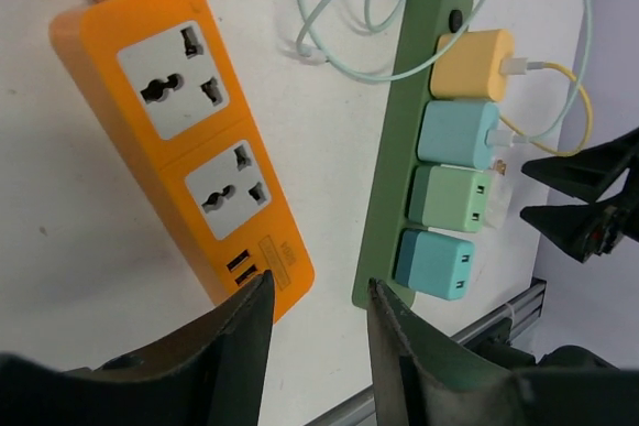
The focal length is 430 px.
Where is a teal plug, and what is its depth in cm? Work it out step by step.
Pixel: (434, 261)
Edges: (398, 255), (470, 273)
Size in pixels = √((470 - 398)² + (273 - 255)²) = 74 px
Physical size ≈ 5.0 cm
Distance = focal length × physical size / size in pixels = 430 × 5.0 / 74 = 29.1 cm
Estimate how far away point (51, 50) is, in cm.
15.4
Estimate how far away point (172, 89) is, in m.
0.160
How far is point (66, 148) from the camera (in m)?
0.164
